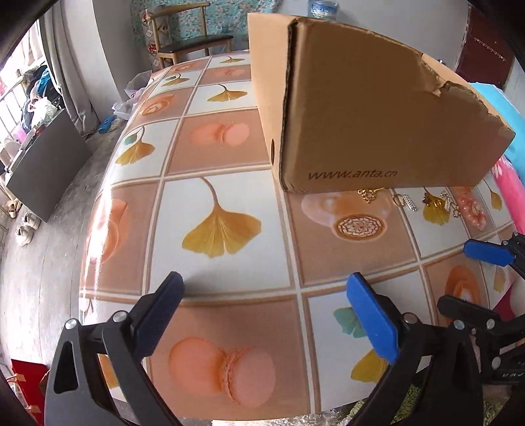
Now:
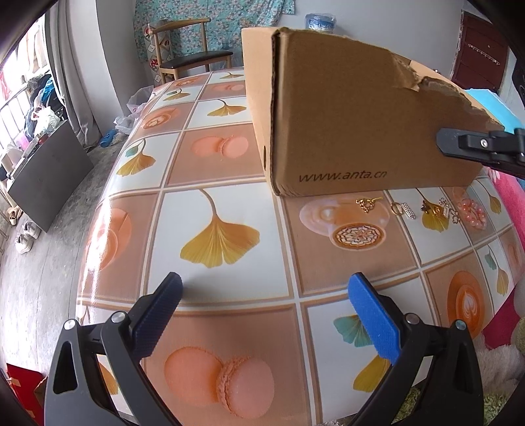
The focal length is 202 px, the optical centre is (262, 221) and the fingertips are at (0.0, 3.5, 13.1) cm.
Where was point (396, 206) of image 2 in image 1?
[398, 197]
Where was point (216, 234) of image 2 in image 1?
[217, 223]
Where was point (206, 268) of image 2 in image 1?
[208, 258]
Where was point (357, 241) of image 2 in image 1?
[358, 232]
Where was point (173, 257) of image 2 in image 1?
[175, 247]
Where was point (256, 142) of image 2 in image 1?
[261, 131]
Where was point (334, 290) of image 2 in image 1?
[334, 281]
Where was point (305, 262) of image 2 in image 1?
[306, 253]
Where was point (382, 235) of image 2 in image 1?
[383, 226]
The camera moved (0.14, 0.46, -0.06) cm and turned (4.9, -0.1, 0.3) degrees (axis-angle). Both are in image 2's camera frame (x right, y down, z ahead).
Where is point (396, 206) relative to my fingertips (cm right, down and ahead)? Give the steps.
In image 1: (398, 197)
Lens distortion: too large to triangulate
Estimated depth ≈ 14.7 cm
Right of the camera ≈ 11.5 cm
Down from the camera ≈ -1.3 cm
Offset = (right, down, depth) - fingertips = (11.5, -1.3, 14.7) - (0.0, 3.5, 13.1) = (11.5, -4.8, 1.6) cm
If I closed now, would that point be between the fingertips? no
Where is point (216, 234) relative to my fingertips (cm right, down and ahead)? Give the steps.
In image 1: (217, 223)
Lens distortion: small
Without the rotation = (217, 223) rotated by (-4.9, 0.1, -0.3) degrees = (217, 241)
Shift in y = 241 - 234 = 7 px, too small to triangulate
Estimated depth ≈ 13.4 cm
Right of the camera ≈ -3.2 cm
Down from the camera ≈ 0.9 cm
Offset = (right, down, depth) - fingertips = (-3.2, 0.9, 13.4) - (0.0, 3.5, 13.1) = (-3.2, -2.6, 0.3) cm
If I closed now, would that point be between the fingertips? no
